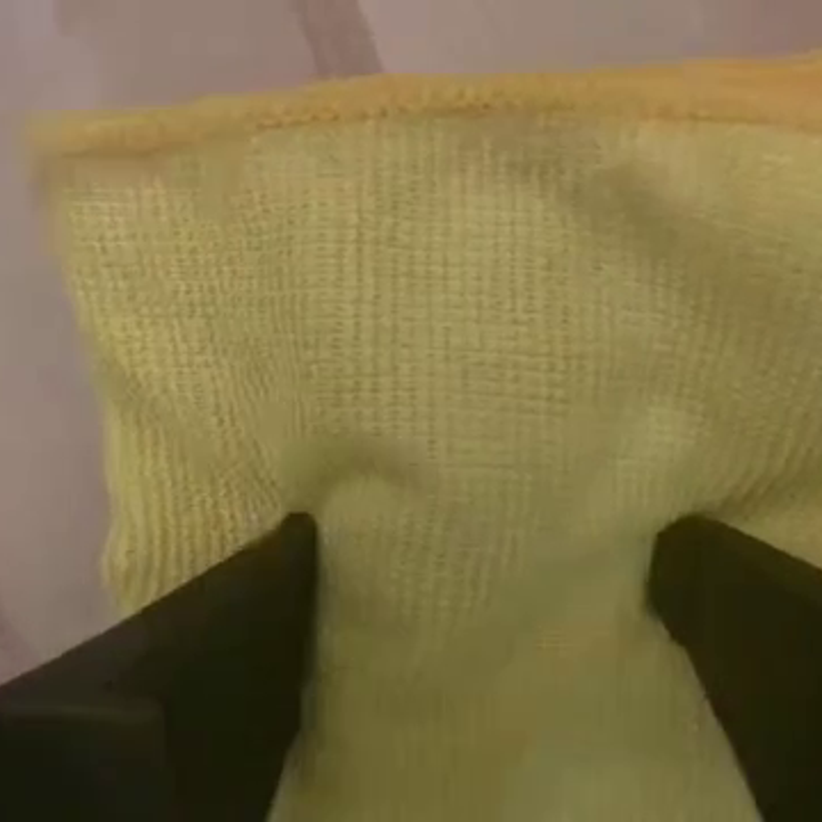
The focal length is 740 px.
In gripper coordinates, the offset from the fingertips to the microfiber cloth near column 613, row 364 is 1 cm to the right, 3 cm up and 1 cm back.
